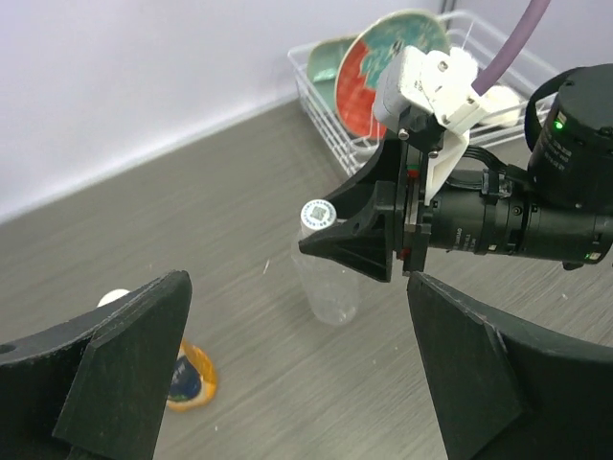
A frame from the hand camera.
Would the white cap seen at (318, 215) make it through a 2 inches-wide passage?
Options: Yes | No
Yes
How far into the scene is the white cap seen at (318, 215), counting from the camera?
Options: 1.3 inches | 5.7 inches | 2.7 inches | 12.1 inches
12.1 inches
